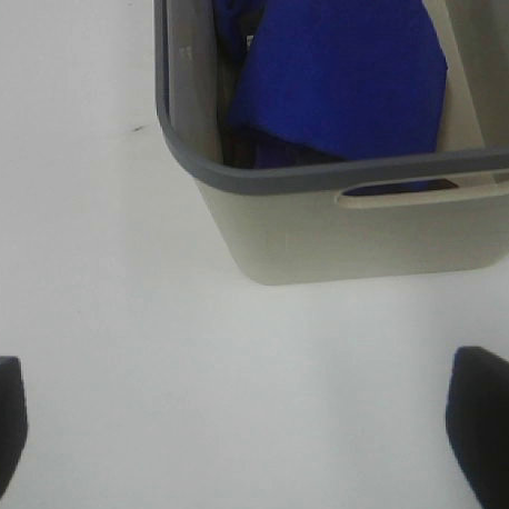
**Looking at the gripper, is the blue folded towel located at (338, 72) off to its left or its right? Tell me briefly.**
Hmm, right.

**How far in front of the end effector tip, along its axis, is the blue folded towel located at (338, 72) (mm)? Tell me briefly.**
About 335 mm.

